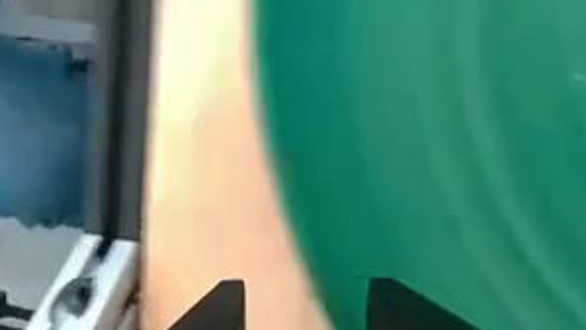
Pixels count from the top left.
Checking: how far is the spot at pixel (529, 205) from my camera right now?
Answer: 5.6 in.
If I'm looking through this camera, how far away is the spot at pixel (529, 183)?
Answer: 5.6 in.
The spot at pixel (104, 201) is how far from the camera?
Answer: 7.2 in.
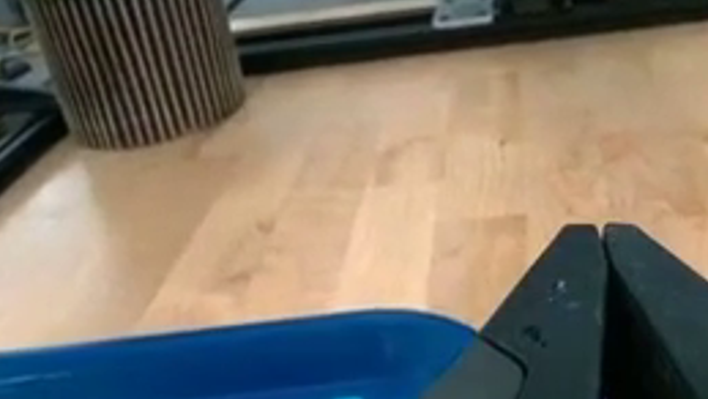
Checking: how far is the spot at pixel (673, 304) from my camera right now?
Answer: 3.1 in.
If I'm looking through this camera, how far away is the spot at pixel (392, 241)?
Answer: 19.0 in.
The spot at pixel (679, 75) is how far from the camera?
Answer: 23.8 in.
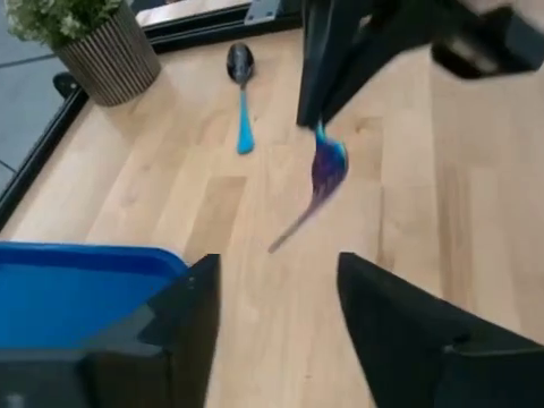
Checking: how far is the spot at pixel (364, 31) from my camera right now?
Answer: 7.7 in.
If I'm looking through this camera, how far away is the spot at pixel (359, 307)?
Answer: 3.5 in.
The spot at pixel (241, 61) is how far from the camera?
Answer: 20.5 in.
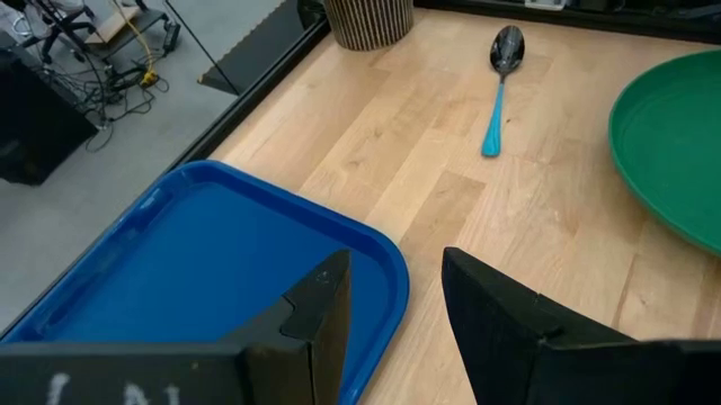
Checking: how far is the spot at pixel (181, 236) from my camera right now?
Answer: 17.3 in.
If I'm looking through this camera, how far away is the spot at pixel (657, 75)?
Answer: 14.8 in.
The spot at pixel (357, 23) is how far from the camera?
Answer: 20.8 in.
